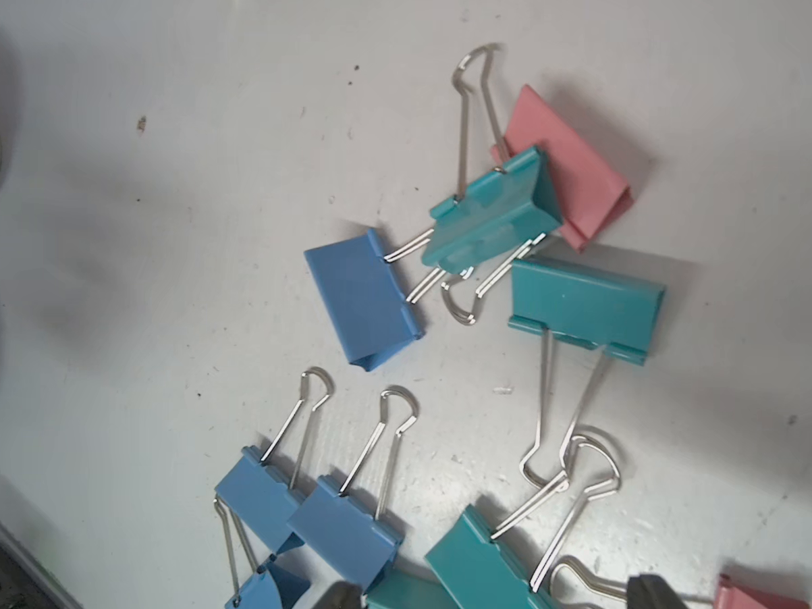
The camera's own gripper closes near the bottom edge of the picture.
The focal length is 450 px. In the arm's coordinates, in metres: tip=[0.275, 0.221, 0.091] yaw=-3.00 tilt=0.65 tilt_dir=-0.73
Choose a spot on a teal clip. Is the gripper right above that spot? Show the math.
Teal clip: at (491, 587)
Where the gripper would land: (562, 491)
Error right in the image ≈ -0.024 m
Error up in the image ≈ -0.033 m
Image right, in the arm's axes = (cos(yaw), sin(yaw)) = (cos(-3.00), sin(-3.00)) = (-0.990, -0.141)
Image up, in the arm's axes = (-sin(yaw), cos(yaw)) = (0.141, -0.990)
Move = error right * image right + error up * image up = -0.024 * (-0.990, -0.141) + (-0.033) * (0.141, -0.990) = (0.019, 0.036) m
Goal = tip + move = (0.275, 0.221) + (0.019, 0.036) = (0.294, 0.257) m
Distance to move = sqrt(0.019^2 + 0.036^2) = 0.041 m
Lined up (within 0.02 m)? 0.041 >= 0.02, so no
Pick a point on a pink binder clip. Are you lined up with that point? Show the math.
Pink binder clip: at (577, 157)
Where the gripper would land: (562, 491)
Error right in the image ≈ 0.009 m
Error up in the image ≈ 0.104 m
Image right, in the arm's axes = (cos(yaw), sin(yaw)) = (cos(-3.00), sin(-3.00)) = (-0.990, -0.141)
Image up, in the arm's axes = (-sin(yaw), cos(yaw)) = (0.141, -0.990)
Move = error right * image right + error up * image up = 0.009 * (-0.990, -0.141) + 0.104 * (0.141, -0.990) = (0.006, -0.104) m
Goal = tip + move = (0.275, 0.221) + (0.006, -0.104) = (0.281, 0.117) m
Distance to move = sqrt(0.006^2 + (-0.104)^2) = 0.104 m
Lined up (within 0.02 m)? 0.104 >= 0.02, so no
